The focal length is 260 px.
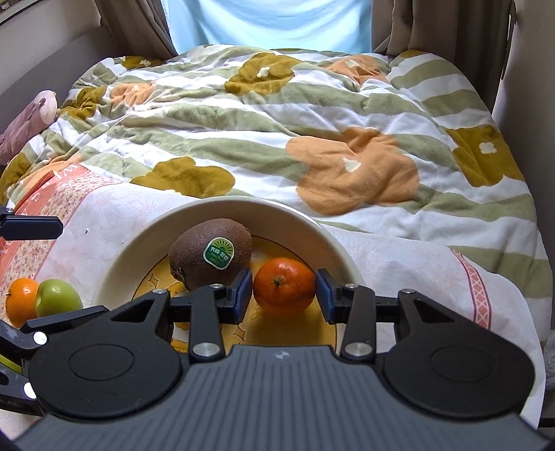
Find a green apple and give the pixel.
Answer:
(57,298)

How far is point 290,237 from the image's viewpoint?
0.188 metres

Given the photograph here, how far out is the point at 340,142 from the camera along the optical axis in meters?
0.557

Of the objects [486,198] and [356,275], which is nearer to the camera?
[356,275]

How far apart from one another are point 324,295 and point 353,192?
375 millimetres

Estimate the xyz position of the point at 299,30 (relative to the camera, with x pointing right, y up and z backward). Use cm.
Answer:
(9.6, 91.2, -105.7)

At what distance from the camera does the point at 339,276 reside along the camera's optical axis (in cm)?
15.9

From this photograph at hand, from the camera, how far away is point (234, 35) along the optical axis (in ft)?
3.800

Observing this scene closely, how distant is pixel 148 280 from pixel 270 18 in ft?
4.423

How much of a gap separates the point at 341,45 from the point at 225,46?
56.1 cm

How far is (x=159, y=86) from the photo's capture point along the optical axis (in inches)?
33.26

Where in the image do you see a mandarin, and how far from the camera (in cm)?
(284, 286), 12.8 cm

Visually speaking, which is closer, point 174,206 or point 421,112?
point 174,206

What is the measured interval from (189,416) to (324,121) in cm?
61.8

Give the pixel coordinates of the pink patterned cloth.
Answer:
(86, 222)

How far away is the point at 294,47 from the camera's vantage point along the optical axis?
112.5cm

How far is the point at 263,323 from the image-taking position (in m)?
0.165

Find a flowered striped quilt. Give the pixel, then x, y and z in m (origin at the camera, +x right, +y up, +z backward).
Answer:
[277,132], at (-0.006, 0.197, -0.609)

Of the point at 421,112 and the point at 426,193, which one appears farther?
the point at 421,112

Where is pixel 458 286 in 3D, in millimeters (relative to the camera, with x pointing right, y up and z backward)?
(142, -58, -165)

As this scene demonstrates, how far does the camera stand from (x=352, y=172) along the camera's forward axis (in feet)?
1.601
